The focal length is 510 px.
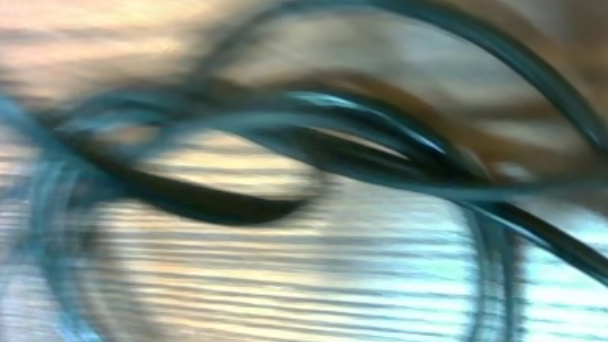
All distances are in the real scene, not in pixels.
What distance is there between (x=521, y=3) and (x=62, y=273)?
0.543 ft

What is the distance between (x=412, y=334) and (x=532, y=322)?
0.032 meters

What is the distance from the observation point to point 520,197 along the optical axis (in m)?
0.108

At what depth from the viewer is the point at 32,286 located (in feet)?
0.635

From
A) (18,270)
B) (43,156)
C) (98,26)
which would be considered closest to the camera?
(98,26)

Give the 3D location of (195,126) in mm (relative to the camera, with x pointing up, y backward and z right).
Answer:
(11, -138, -27)

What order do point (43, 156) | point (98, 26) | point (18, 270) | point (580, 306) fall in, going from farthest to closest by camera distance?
point (18, 270)
point (43, 156)
point (98, 26)
point (580, 306)

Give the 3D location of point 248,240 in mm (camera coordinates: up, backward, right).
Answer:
(-19, -145, -15)

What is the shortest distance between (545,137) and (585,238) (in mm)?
25

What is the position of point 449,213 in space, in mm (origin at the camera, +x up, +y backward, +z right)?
(-10, -117, 34)

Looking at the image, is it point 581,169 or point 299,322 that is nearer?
point 581,169

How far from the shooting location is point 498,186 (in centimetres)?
10.9

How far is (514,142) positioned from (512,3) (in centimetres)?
2.8

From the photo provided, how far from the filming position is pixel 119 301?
0.178 metres

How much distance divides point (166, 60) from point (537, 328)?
0.371ft

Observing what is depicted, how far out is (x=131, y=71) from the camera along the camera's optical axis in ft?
0.458

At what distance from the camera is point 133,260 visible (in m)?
0.167

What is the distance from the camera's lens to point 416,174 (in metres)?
0.115

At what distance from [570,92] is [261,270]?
0.306 feet

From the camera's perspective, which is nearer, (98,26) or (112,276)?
(98,26)

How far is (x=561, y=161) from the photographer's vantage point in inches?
4.00

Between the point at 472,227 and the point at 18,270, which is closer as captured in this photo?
the point at 472,227

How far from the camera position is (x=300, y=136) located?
125 millimetres
